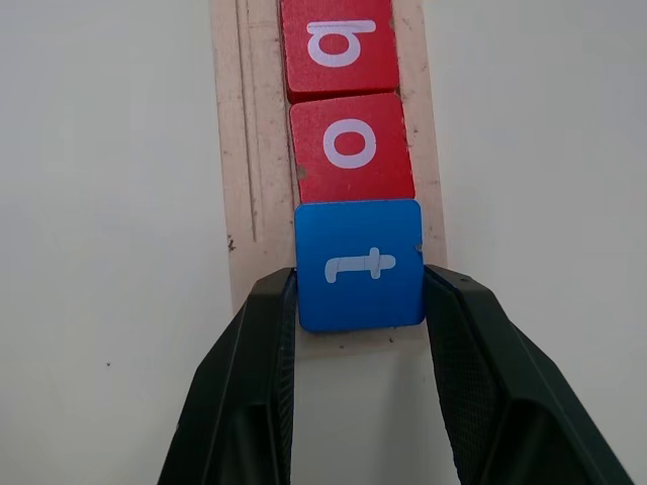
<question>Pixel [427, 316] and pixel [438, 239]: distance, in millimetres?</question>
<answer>Approximately 42 mm.</answer>
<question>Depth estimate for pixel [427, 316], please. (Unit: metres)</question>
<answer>Estimated at 0.093 m.</answer>
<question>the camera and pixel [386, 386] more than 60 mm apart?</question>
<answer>Yes</answer>
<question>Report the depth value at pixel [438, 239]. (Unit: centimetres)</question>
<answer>Its depth is about 12.9 cm.</answer>
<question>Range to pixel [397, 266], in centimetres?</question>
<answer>It's roughly 9.4 cm from the lens.</answer>
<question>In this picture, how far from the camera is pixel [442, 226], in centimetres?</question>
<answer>It's 13.0 cm away.</answer>
